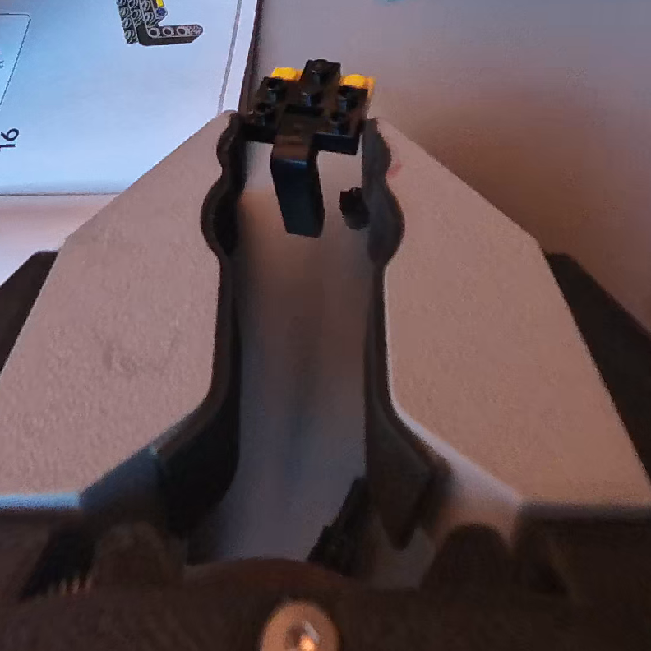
depth of the open instruction booklet at (108, 43) (cm): 19.5
depth excess of point (184, 119) over point (40, 499) (cm): 11.7
the open instruction booklet at (108, 43) / point (184, 119) distance (cm): 4.2
